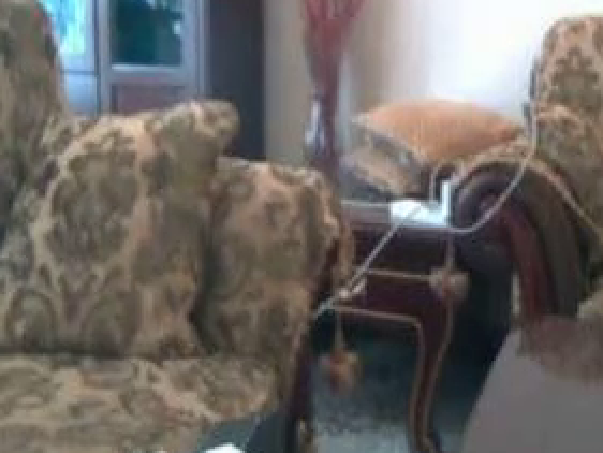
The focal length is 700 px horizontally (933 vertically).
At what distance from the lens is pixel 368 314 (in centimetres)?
187.1

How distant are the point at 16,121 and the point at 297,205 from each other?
1.993 feet

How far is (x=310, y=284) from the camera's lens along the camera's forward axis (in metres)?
1.283

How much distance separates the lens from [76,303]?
1270 millimetres

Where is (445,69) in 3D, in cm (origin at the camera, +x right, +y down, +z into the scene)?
(53.7, -43.8, 253.1)

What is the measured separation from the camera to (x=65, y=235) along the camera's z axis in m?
1.326

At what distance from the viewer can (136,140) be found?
1361mm

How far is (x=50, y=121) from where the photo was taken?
153.0 cm

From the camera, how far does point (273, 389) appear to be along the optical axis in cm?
117.0

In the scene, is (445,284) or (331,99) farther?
(331,99)

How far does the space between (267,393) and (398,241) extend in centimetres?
75.3

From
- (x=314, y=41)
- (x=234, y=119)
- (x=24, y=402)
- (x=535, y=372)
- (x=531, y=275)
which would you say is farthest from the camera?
(x=314, y=41)

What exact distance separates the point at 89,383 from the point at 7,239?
1.242 ft

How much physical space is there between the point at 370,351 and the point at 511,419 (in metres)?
1.096

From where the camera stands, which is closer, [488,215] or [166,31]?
[488,215]

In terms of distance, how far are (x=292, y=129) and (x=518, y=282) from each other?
1.391 m

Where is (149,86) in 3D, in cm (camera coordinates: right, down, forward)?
(-54.1, -38.4, 264.1)

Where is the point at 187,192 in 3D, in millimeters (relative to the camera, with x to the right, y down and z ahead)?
(-200, -48, 1312)

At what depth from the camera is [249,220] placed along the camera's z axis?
4.348 ft

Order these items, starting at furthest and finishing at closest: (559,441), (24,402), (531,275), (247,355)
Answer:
1. (531,275)
2. (247,355)
3. (24,402)
4. (559,441)

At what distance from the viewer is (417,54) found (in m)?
2.573

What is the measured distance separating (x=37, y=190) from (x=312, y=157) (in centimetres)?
131.0

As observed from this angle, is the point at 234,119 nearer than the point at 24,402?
No
